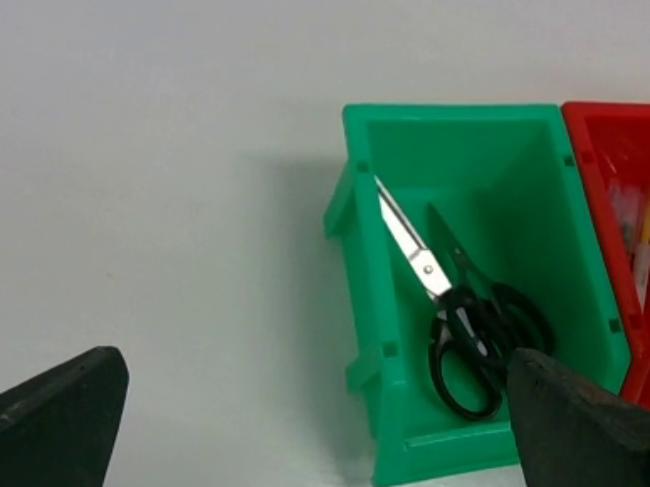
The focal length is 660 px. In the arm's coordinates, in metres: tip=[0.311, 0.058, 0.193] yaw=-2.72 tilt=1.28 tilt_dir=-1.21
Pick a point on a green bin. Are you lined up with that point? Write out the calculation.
Green bin: at (496, 167)
Going straight down, the gripper lands at: (255, 465)
Offset right in the picture: about 0.125 m
Offset up in the picture: about 0.160 m
Picture right, in the arm's axes = (cos(yaw), sin(yaw)) = (cos(-2.72), sin(-2.72)) = (-0.912, -0.409)
Picture up, in the arm's axes = (-sin(yaw), cos(yaw)) = (0.409, -0.912)
Move = offset right * picture right + offset up * picture up = 0.125 * (-0.912, -0.409) + 0.160 * (0.409, -0.912) = (-0.049, -0.197) m
Target = tip + move = (0.311, 0.058) + (-0.049, -0.197) = (0.262, -0.139) m
Length of the move = sqrt((-0.049)^2 + (-0.197)^2) = 0.203 m
Lined up (within 0.02 m)? 0.203 >= 0.02, so no
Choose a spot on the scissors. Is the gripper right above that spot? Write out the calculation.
Scissors: at (486, 321)
Going straight down, the gripper lands at: (255, 465)
Offset right in the picture: about 0.112 m
Offset up in the picture: about 0.069 m
Picture right, in the arm's axes = (cos(yaw), sin(yaw)) = (cos(-2.72), sin(-2.72)) = (-0.912, -0.409)
Picture up, in the arm's axes = (-sin(yaw), cos(yaw)) = (0.409, -0.912)
Move = offset right * picture right + offset up * picture up = 0.112 * (-0.912, -0.409) + 0.069 * (0.409, -0.912) = (-0.074, -0.109) m
Target = tip + move = (0.311, 0.058) + (-0.074, -0.109) = (0.237, -0.051) m
Length of the move = sqrt((-0.074)^2 + (-0.109)^2) = 0.132 m
Lined up (within 0.02 m)? 0.132 >= 0.02, so no
